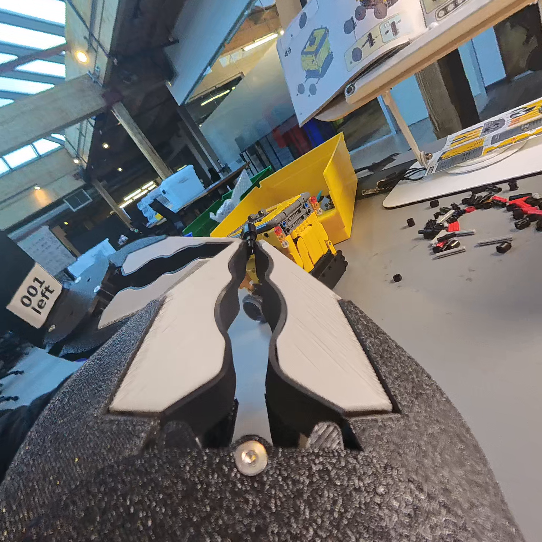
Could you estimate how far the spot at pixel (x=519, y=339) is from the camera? approx. 18.3 cm
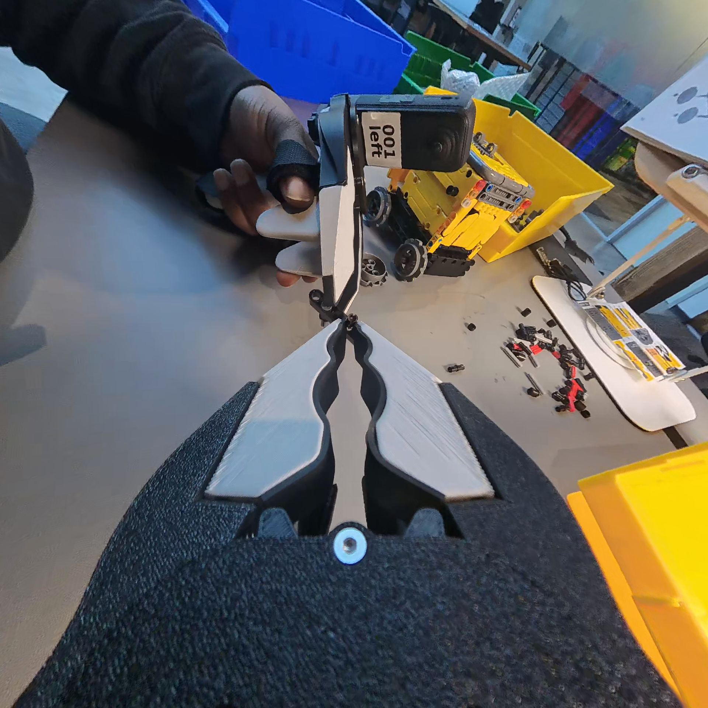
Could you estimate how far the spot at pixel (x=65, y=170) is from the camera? approx. 21.8 cm
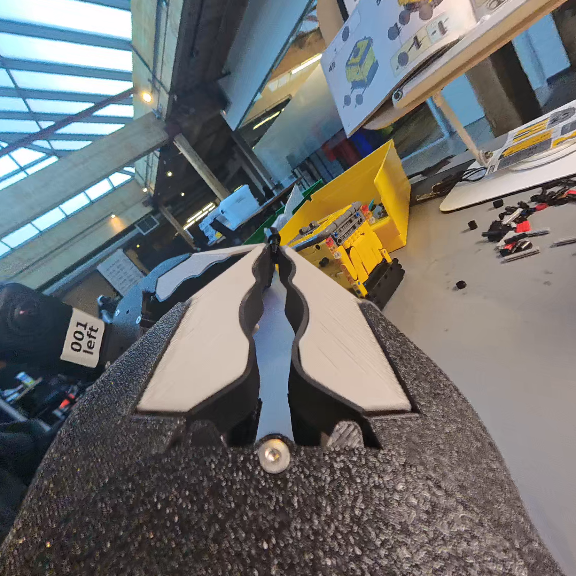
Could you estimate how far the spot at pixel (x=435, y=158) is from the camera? approx. 315.3 cm
